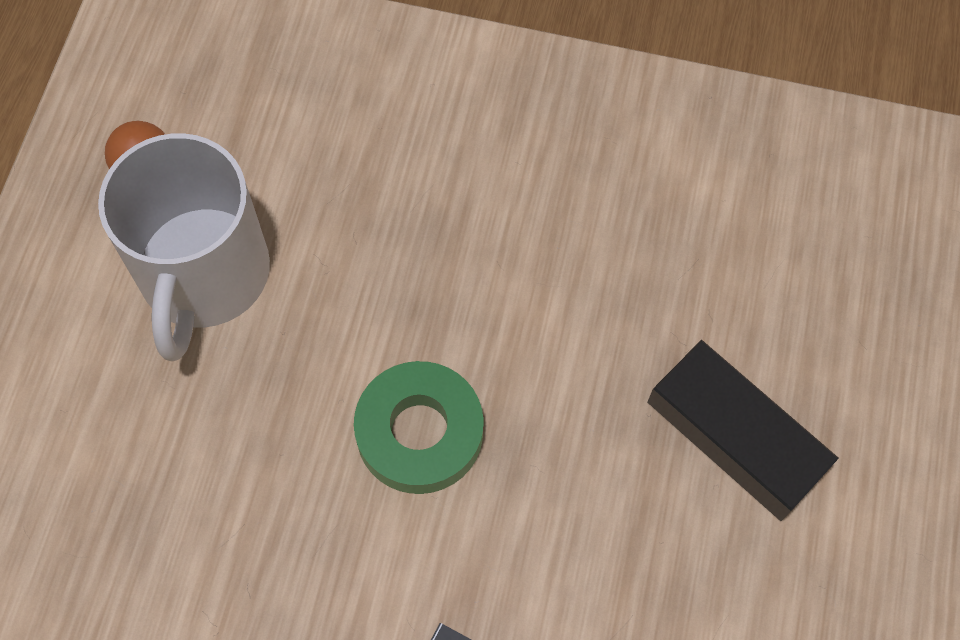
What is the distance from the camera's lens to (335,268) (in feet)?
2.510

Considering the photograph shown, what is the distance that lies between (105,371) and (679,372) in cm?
32.8

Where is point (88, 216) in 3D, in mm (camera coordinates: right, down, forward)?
(-237, -63, 776)

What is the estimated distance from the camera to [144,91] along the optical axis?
810mm

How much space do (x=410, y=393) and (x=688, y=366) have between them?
156mm

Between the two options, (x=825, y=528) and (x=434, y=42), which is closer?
(x=825, y=528)

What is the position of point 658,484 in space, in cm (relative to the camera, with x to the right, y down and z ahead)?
(10.0, 9.2, 71.7)

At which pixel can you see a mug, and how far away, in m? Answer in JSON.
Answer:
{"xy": [180, 219], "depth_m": 0.772}

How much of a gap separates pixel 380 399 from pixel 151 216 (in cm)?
17.7

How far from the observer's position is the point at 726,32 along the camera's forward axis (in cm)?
188.3

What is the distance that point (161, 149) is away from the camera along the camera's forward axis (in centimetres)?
70.4

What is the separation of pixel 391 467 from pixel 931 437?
0.307m

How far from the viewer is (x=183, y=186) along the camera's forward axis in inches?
29.34

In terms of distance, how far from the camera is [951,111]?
1.836 m

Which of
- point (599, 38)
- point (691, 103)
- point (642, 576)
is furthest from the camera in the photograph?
point (599, 38)

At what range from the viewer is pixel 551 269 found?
0.767 meters

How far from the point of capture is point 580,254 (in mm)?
771

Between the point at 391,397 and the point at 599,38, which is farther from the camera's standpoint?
the point at 599,38
